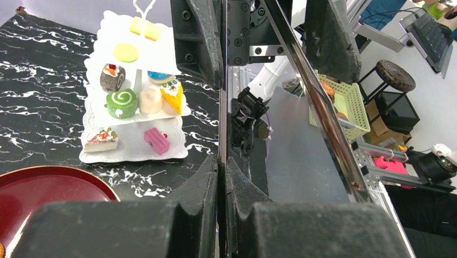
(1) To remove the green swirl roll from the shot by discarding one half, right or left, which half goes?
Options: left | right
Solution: left
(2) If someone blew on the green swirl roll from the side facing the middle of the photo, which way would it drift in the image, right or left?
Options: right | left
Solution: left
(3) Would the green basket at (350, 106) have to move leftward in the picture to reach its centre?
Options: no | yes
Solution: yes
